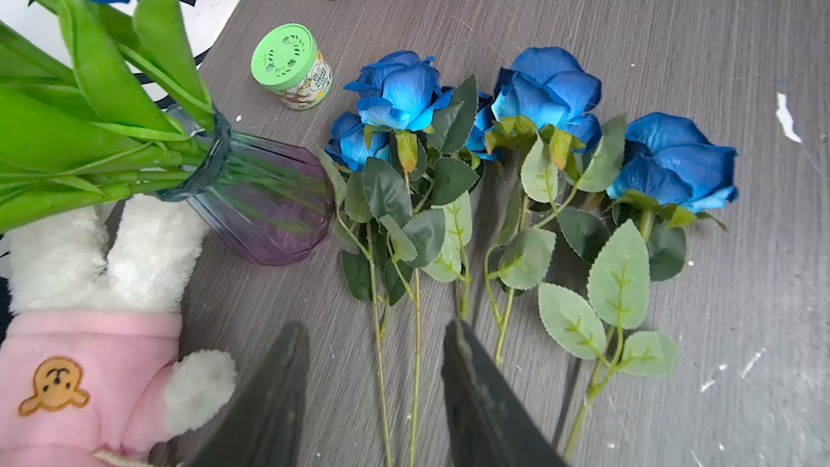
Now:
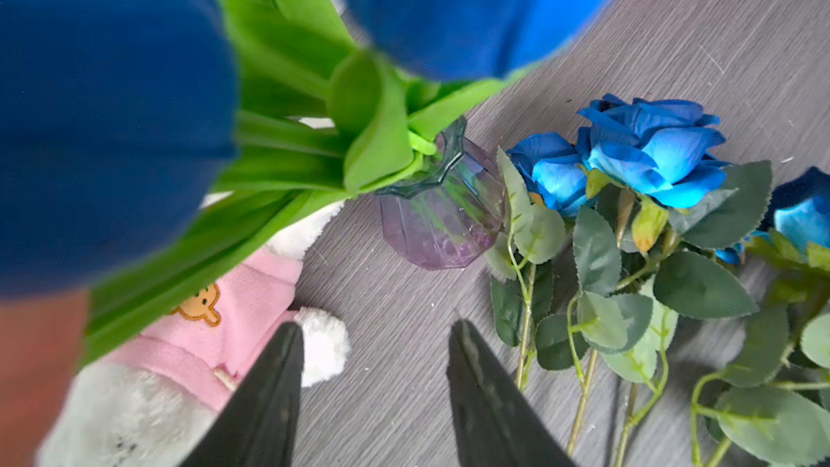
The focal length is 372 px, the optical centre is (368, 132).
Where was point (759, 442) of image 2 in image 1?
[522, 277]
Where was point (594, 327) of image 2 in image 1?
[400, 247]
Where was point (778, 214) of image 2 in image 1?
[492, 108]
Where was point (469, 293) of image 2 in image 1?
[332, 276]
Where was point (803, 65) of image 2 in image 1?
[517, 6]
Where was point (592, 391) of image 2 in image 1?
[438, 309]
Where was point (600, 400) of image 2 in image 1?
[445, 313]
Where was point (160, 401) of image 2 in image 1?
out of view
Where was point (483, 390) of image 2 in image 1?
on the gripper
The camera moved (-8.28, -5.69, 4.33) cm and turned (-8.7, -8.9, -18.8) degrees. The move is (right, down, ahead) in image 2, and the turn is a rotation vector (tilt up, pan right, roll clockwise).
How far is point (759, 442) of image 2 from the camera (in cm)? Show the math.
Same point in image 1: (522, 277)
Lens distortion: small, but non-square pixels can throw off triangulation
Estimated depth ≈ 17.2 cm
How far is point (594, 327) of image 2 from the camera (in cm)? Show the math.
Same point in image 1: (400, 247)
Lens distortion: small, but non-square pixels can throw off triangulation
Estimated depth ≈ 20.3 cm
